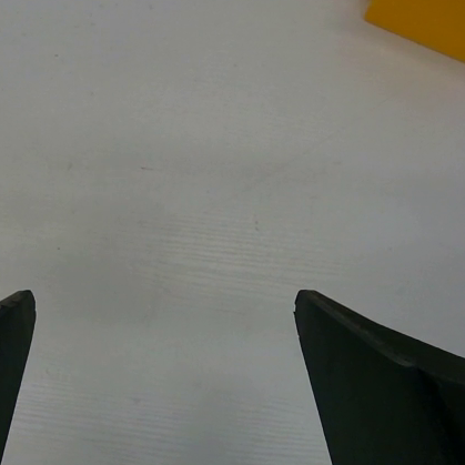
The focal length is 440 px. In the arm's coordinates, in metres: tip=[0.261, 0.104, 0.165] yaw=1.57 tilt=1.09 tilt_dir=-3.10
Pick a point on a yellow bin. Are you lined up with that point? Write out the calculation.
Yellow bin: pixel (457, 10)
Where the gripper would land if lowered straight down: (189, 313)
Offset right in the image: about 0.194 m
Offset up in the image: about 0.210 m
Image right, in the arm's axes = (cos(yaw), sin(yaw)) = (cos(1.57), sin(1.57)) = (0.001, 1.000)
Image up, in the arm's axes = (-sin(yaw), cos(yaw)) = (-1.000, 0.001)
Move = offset right * image right + offset up * image up = 0.194 * (0.001, 1.000) + 0.210 * (-1.000, 0.001) = (-0.210, 0.194) m
Target = tip + move = (0.261, 0.104) + (-0.210, 0.194) = (0.051, 0.298) m
Distance to move = sqrt((-0.210)^2 + 0.194^2) = 0.286 m
Lined up (within 0.02 m)? 0.286 >= 0.02, so no
